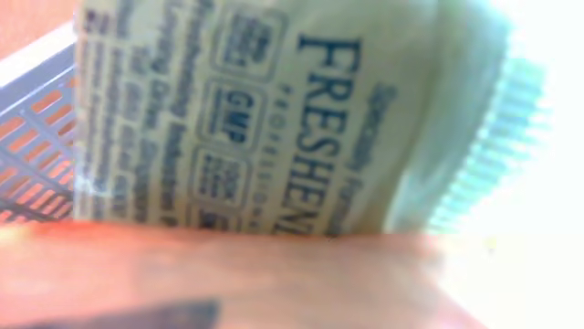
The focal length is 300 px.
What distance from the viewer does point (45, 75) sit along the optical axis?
0.230 m

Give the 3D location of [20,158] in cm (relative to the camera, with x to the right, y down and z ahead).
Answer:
(-24.8, -0.6, 26.8)

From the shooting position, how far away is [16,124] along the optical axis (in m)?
0.242

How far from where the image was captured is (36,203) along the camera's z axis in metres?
0.322

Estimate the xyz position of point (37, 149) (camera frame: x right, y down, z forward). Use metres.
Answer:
(-0.242, -0.015, 0.278)

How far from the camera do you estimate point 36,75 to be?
224mm

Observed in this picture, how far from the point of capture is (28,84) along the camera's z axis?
223mm

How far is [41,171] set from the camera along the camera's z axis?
11.80 inches

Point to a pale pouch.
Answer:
[275, 110]

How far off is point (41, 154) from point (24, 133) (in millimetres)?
39

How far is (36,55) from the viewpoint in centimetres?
22.0

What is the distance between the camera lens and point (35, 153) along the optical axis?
27.9 cm
